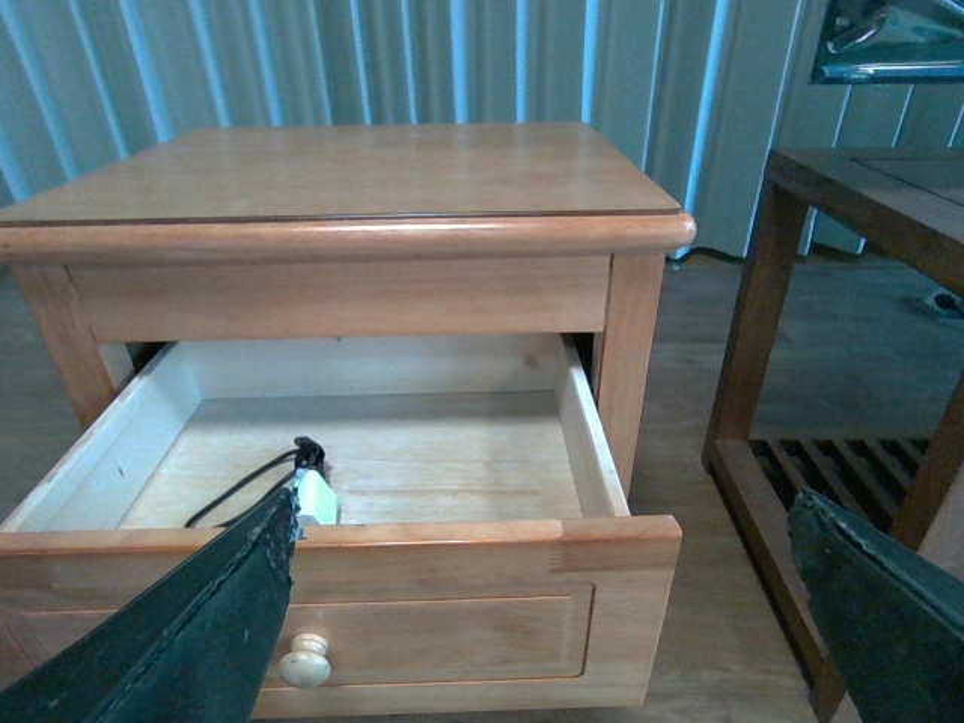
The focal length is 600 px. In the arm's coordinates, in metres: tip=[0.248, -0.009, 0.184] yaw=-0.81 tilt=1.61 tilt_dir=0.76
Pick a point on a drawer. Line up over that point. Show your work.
Drawer: at (487, 576)
Going straight down, the gripper lands: below the image
Error right in the image ≈ -0.010 m
Error up in the image ≈ 0.133 m
Image right, in the arm's axes = (cos(yaw), sin(yaw)) = (cos(-0.81), sin(-0.81)) = (0.689, -0.724)
Image up, in the arm's axes = (-sin(yaw), cos(yaw)) = (0.724, 0.689)
Move = error right * image right + error up * image up = -0.010 * (0.689, -0.724) + 0.133 * (0.724, 0.689) = (0.089, 0.099) m
Goal = tip + move = (0.248, -0.009) + (0.089, 0.099) = (0.337, 0.090) m
Distance to move = sqrt(0.089^2 + 0.099^2) = 0.133 m
Lined up before moving (within 0.02 m)? 0.133 >= 0.02, so no
